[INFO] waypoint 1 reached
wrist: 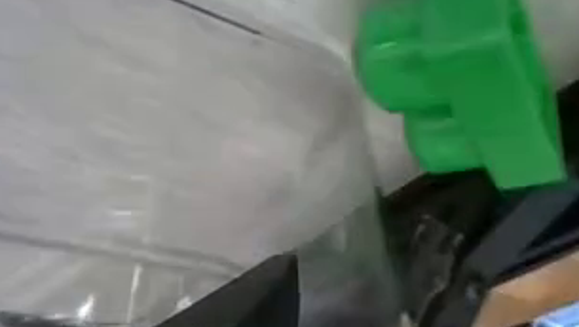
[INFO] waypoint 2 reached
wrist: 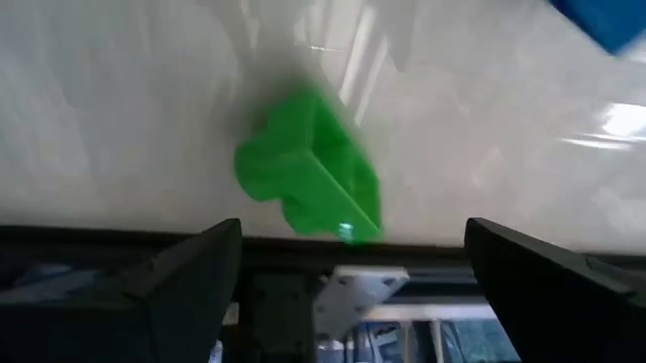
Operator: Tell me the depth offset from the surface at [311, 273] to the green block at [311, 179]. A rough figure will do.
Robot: around -3 inches
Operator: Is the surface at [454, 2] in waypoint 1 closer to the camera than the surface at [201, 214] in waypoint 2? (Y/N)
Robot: Y
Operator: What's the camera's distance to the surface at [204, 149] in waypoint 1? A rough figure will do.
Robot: around 8 inches
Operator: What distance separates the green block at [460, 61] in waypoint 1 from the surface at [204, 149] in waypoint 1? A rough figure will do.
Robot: around 4 inches
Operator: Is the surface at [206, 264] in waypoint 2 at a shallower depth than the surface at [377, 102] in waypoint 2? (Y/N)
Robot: Y
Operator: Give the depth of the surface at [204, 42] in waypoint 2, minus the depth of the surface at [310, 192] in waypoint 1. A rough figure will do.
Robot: -5 inches
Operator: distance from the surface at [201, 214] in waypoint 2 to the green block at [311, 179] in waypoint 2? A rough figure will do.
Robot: around 4 inches
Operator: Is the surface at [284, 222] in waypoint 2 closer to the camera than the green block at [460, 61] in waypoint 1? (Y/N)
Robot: N
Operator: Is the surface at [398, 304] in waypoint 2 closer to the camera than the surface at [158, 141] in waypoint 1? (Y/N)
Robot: N
